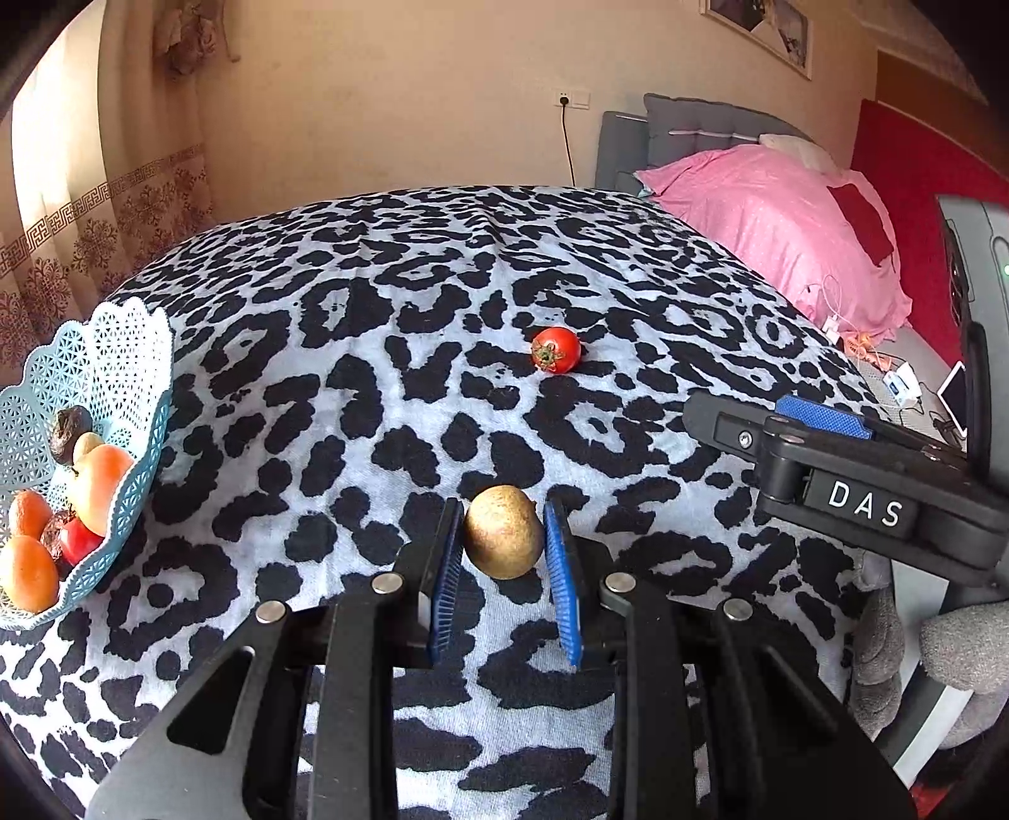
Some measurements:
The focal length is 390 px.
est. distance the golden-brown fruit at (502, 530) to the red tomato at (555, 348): 12.4 centimeters
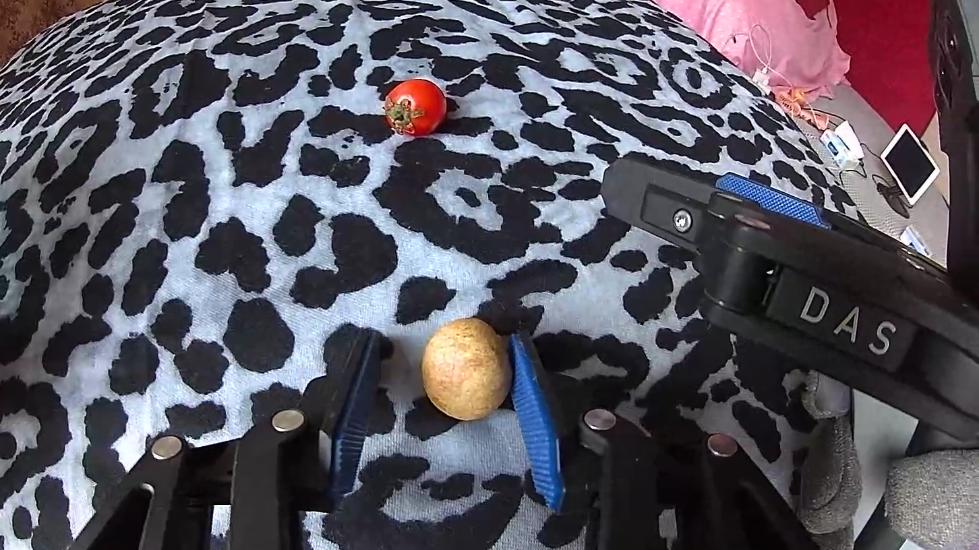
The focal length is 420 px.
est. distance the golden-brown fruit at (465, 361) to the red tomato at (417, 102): 11.4 centimeters
